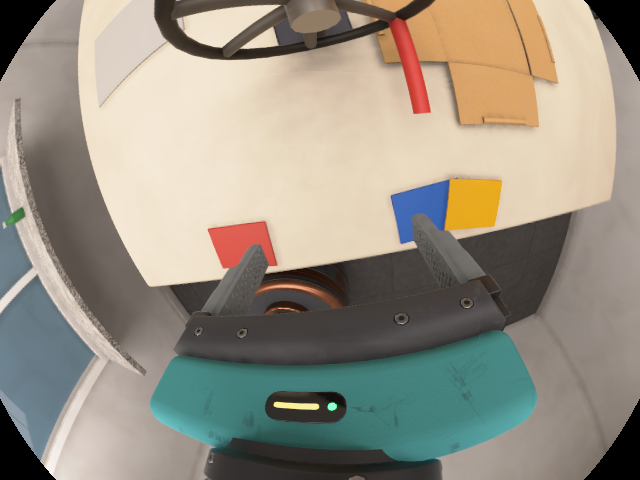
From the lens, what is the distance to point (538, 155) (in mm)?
262

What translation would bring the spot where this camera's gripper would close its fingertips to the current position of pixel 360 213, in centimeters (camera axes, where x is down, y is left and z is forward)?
(-4.7, -5.9, 21.6)

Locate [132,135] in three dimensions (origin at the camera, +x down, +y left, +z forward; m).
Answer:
(-0.232, 0.415, 0.307)

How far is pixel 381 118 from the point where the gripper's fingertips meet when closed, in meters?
0.25

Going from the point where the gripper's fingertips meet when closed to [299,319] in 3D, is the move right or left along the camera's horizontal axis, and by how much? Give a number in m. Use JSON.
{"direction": "left", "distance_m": 0.018}

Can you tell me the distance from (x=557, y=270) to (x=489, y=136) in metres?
2.46

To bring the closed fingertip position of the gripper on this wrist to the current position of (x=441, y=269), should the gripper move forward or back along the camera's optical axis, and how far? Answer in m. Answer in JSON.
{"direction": "back", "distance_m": 0.058}

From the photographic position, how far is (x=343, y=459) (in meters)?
0.02

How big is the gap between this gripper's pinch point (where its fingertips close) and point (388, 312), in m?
0.10

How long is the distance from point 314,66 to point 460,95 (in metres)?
0.24

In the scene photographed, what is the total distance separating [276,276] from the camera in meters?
0.99

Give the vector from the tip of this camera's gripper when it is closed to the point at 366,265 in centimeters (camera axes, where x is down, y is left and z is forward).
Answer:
(16.6, -29.4, 123.2)

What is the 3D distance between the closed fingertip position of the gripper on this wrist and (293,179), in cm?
22.7

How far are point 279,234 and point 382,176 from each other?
0.21 meters

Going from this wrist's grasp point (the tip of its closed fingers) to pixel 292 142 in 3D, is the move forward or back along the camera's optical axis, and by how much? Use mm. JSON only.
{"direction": "forward", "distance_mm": 165}

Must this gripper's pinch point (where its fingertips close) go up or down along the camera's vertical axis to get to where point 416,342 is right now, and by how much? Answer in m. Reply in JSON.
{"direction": "down", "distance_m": 0.025}

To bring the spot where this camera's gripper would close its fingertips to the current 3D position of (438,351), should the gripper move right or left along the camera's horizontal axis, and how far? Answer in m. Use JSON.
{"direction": "right", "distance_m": 0.018}

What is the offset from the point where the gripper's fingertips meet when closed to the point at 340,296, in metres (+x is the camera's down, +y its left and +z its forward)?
(0.279, -0.090, 0.885)

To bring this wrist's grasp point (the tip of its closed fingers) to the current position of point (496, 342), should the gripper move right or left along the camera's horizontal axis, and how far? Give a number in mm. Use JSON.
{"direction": "right", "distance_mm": 32}

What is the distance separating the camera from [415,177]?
0.33 metres
